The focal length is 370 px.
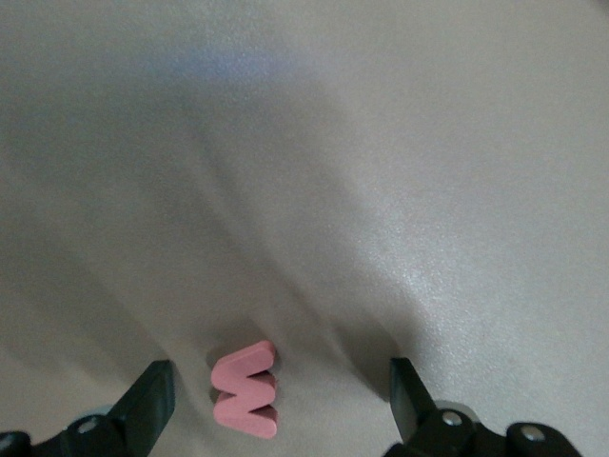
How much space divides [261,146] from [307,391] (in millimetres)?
98

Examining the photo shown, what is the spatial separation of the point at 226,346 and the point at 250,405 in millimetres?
24

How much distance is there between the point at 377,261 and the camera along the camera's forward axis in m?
0.14

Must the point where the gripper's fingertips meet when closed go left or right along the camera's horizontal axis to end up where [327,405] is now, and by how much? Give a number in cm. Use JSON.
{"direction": "right", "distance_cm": 1.9}

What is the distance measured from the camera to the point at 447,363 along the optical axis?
0.477 ft

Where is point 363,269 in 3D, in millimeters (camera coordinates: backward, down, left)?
(-142, 15, -22)

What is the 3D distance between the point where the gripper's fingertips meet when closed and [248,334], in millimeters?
30

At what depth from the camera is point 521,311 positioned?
144 mm

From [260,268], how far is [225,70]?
2.92 inches

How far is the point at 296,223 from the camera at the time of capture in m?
0.14

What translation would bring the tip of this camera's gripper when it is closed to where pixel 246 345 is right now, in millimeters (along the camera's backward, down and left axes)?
(20, -15, 13)

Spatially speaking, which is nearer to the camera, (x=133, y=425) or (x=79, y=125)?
(x=133, y=425)

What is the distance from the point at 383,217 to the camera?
14.0 cm

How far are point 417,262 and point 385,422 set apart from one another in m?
0.07

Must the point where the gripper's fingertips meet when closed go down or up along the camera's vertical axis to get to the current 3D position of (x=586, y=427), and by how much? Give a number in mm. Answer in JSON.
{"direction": "down", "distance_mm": 20}

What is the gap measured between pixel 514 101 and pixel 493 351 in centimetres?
9.7

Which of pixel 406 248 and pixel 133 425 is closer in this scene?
pixel 133 425

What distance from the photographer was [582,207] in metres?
0.14

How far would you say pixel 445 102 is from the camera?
5.36 inches

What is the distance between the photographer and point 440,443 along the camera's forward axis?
9.4cm

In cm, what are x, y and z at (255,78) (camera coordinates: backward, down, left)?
(-13.5, -5.6, 1.9)

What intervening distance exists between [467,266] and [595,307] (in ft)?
0.18

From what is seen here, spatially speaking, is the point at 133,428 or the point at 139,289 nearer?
the point at 133,428

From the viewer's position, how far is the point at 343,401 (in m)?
0.15

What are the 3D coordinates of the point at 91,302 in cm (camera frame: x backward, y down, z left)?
(-14.2, 2.8, 8.3)
